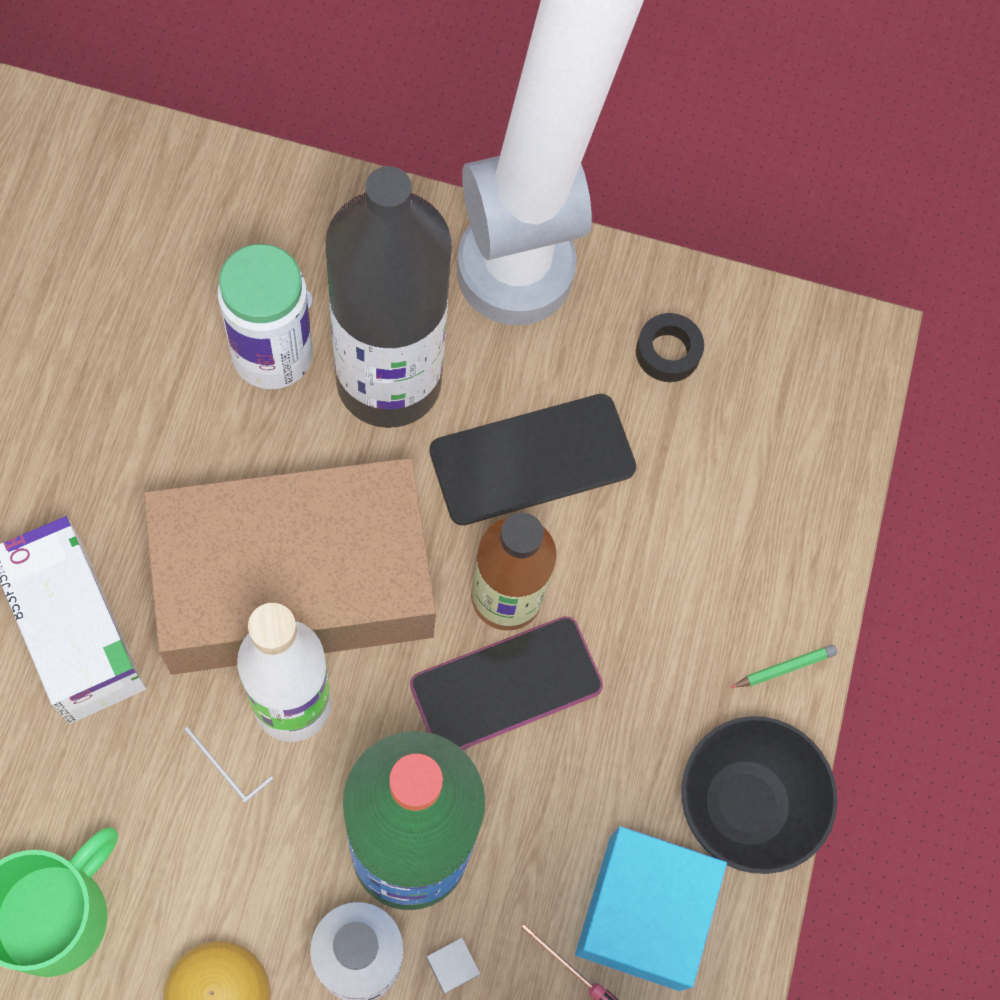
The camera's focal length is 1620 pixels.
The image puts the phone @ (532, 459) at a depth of 1.32 meters.
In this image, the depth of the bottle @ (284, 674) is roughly 1.09 meters.
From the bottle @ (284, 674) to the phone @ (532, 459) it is 0.33 meters.
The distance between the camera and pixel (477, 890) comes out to 1.21 meters.
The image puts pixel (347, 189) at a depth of 1.41 meters.
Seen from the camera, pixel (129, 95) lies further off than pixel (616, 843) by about 1.33 meters.
